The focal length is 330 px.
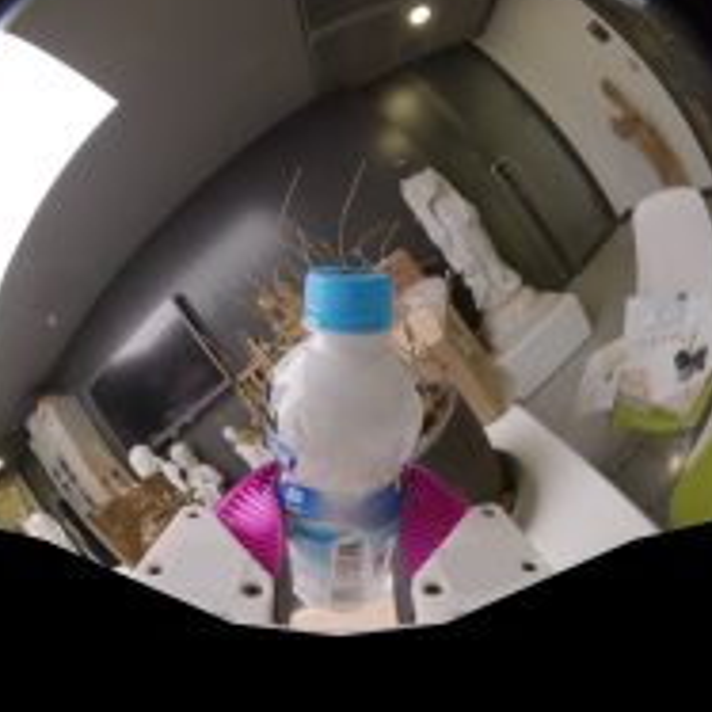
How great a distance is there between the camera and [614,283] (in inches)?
77.65

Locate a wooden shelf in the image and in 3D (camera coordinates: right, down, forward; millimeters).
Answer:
(85,462), at (-2706, 1155, 2374)

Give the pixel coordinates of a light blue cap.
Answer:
(352,298)

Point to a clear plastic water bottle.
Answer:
[344, 424]

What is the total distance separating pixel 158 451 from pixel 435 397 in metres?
3.092

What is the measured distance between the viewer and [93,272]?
2143 mm

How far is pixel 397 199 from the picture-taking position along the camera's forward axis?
2384 millimetres

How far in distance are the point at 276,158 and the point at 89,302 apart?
2.286 meters

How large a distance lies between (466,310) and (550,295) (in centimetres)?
75.7

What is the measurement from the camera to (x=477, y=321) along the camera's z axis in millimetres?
2537

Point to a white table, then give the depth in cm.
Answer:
(561, 481), 38.5 cm

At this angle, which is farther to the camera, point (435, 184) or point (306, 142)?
point (306, 142)

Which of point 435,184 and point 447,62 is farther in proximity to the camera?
point 447,62

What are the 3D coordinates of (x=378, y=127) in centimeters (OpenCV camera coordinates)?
(21.2, -188.0, 228.0)

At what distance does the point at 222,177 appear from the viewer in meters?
2.343

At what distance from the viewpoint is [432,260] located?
7.919 ft

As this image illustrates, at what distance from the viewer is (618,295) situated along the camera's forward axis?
1.839 meters

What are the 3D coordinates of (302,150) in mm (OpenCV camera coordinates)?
(-422, -1668, 2314)

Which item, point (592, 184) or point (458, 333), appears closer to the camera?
point (458, 333)

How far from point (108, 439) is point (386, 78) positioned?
4668 mm

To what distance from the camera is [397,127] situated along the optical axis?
2.429 metres
